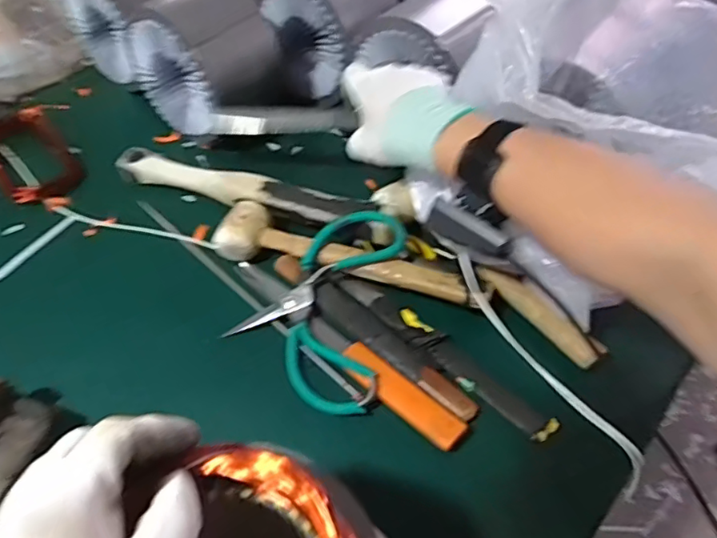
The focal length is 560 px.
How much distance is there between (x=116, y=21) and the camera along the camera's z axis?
2.223ft

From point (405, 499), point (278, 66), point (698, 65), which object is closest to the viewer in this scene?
point (405, 499)

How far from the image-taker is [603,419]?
45.4cm

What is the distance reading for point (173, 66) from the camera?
2.033 ft

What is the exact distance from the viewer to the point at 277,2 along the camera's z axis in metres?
0.676

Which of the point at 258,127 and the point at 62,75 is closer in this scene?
the point at 258,127

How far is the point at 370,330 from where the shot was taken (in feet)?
1.633

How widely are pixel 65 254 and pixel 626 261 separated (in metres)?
0.525

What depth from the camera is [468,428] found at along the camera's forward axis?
445mm

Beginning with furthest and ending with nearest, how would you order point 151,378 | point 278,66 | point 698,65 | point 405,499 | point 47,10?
1. point 47,10
2. point 278,66
3. point 151,378
4. point 698,65
5. point 405,499

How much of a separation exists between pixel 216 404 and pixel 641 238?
427 mm

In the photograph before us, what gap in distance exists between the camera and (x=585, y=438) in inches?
17.80

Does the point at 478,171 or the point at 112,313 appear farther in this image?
the point at 112,313

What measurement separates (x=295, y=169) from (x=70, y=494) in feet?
1.729

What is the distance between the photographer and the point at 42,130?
694mm

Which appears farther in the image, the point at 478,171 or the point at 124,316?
the point at 124,316

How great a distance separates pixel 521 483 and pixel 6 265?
54.2 centimetres

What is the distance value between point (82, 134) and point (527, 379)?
60.5 cm

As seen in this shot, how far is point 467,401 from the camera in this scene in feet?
1.506

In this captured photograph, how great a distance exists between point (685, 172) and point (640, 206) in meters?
0.148

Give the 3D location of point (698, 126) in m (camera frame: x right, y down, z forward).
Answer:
(0.286, -0.119, 0.503)

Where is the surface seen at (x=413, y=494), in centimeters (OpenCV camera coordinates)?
(4.1, 16.9, 41.7)

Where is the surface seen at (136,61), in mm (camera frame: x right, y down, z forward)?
(-264, -246, 664)
